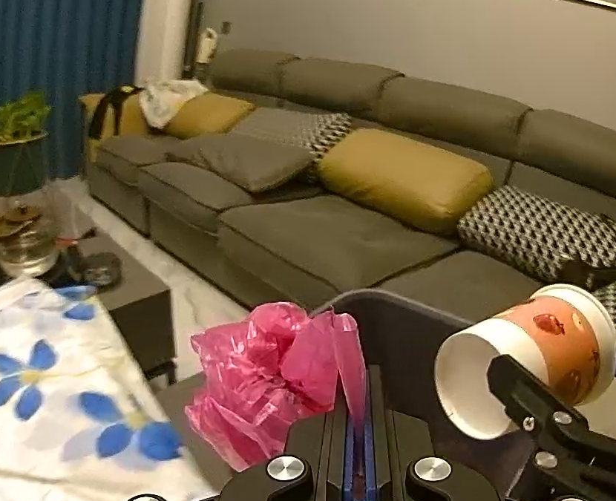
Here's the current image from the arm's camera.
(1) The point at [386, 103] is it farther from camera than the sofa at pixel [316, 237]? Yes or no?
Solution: Yes
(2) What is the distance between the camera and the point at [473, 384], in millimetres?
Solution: Its depth is about 192 mm.
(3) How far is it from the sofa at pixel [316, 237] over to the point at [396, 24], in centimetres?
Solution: About 128.1 cm.
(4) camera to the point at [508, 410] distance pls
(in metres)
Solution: Depth: 0.152 m.
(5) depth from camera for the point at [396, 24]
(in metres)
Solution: It's 1.994 m away.
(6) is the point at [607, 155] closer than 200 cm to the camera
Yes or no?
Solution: Yes
